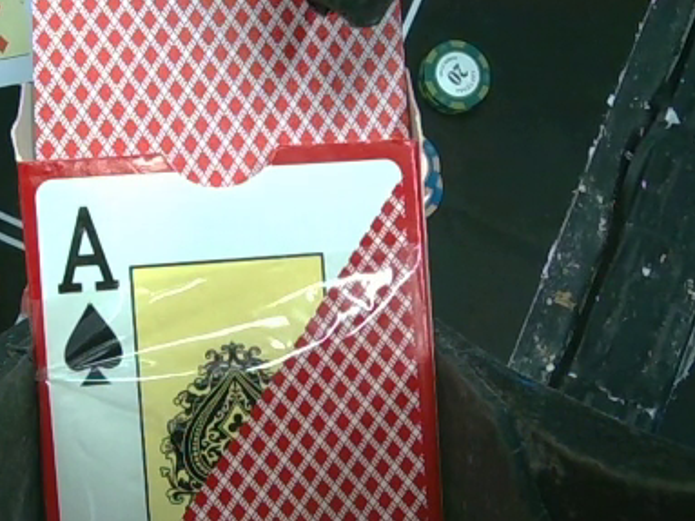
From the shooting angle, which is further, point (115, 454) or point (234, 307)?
point (234, 307)

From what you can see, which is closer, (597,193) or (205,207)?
(205,207)

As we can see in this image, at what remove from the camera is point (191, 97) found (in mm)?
114

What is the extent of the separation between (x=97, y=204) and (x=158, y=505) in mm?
52

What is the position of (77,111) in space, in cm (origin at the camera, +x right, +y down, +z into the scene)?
(-4.4, -2.4, 11.0)

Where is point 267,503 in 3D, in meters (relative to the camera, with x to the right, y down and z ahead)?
(-0.013, 0.038, 0.112)

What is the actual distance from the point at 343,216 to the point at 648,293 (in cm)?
38.2

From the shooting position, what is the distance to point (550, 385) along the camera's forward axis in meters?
0.434

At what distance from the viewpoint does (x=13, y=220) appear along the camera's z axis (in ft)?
1.156

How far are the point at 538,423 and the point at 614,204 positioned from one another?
0.389 metres

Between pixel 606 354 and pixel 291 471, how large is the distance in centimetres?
36.8

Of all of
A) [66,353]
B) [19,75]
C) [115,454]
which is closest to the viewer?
[115,454]

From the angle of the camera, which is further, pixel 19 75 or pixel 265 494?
pixel 19 75

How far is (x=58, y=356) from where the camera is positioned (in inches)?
4.16

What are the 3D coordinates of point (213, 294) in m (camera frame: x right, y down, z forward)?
(-0.021, 0.005, 0.111)

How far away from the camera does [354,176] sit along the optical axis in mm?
117

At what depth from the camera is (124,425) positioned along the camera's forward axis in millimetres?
84

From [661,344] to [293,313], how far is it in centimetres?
39.2

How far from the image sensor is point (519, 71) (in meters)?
0.433

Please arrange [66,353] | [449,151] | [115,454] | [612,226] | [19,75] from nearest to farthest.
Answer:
[115,454] → [66,353] → [19,75] → [449,151] → [612,226]

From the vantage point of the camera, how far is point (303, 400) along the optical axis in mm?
95

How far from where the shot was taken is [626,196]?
17.76 inches
